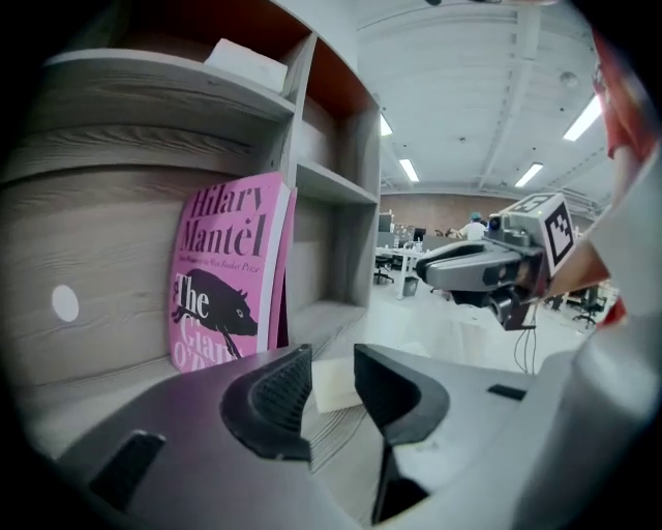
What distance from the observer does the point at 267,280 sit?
127 mm

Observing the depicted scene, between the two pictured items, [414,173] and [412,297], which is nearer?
[412,297]

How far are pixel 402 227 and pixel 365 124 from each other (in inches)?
87.66

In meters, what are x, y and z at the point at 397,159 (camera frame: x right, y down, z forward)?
(1.490, -2.395, 2.979)

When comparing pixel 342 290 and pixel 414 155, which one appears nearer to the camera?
pixel 342 290

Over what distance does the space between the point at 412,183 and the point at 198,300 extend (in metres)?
5.139

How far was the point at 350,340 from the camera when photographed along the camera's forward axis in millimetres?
270

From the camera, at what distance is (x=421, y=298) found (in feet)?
7.732

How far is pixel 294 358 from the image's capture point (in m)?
0.083

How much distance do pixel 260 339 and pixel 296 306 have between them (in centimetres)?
26.0

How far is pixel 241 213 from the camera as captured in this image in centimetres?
13.0

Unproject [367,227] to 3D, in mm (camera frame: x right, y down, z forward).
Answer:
(89, -95, 374)

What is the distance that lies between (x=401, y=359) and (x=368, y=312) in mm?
322

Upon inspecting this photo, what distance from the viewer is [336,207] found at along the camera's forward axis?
421 mm

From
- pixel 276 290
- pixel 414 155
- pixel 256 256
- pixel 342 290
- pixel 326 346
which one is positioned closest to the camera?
pixel 256 256

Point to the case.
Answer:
(334, 387)

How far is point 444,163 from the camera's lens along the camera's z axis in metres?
2.724

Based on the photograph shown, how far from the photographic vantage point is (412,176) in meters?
3.243
